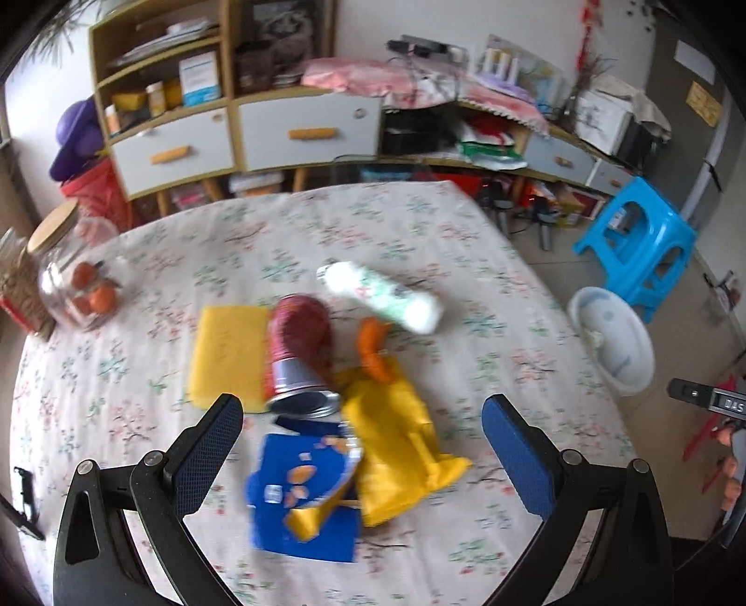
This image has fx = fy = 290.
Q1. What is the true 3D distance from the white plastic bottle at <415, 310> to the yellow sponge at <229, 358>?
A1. about 153 mm

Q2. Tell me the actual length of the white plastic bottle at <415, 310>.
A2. about 113 mm

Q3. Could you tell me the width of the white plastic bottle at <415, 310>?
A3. about 31 mm

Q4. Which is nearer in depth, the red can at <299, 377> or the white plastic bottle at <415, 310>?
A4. the red can

